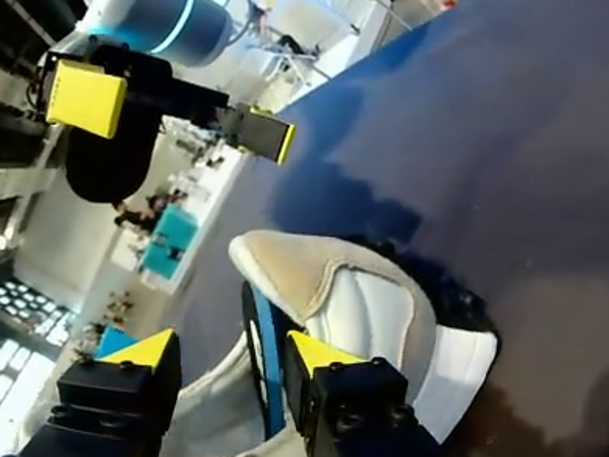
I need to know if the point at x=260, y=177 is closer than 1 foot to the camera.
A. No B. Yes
A. No
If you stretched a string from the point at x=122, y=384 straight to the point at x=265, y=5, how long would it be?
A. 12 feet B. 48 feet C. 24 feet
A. 12 feet
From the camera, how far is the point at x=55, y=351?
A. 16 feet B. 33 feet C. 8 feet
A. 16 feet
